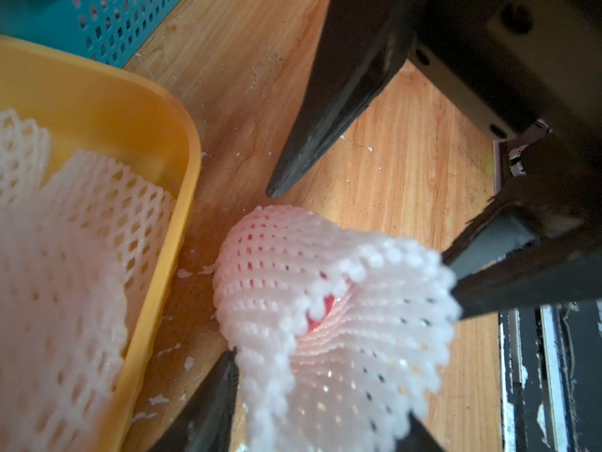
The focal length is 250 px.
Question: If every pixel's y were replaced by height minus y, which side would the blue basket located at (101, 30) land on, left or right?
Answer: left

Question: For someone standing in front of the camera and facing it, is the yellow tray located at (106, 112) to their left or right?
Answer: right

Question: Scanning this image left to right, as in English, would you reach the yellow tray located at (106, 112) before or after the centre?
Answer: before

